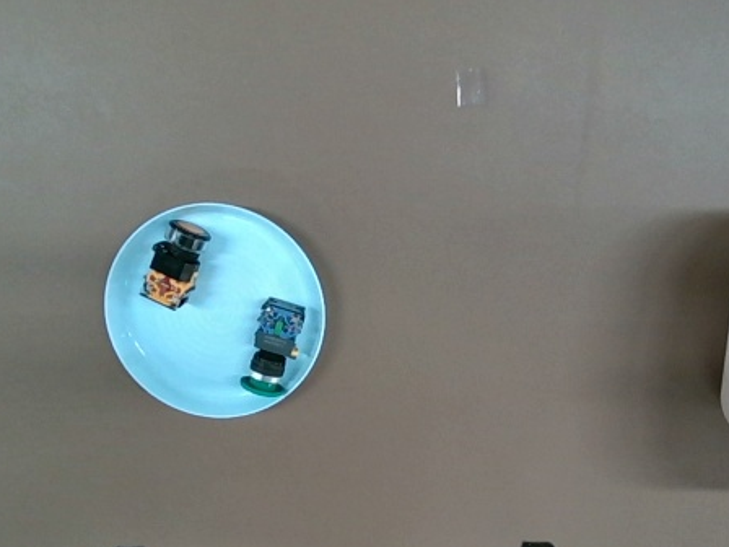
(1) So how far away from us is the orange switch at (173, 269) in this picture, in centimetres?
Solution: about 51.3 cm
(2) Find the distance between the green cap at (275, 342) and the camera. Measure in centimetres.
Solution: about 51.7 cm
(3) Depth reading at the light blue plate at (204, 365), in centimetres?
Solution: about 55.4 cm
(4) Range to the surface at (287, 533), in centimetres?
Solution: about 58.0 cm
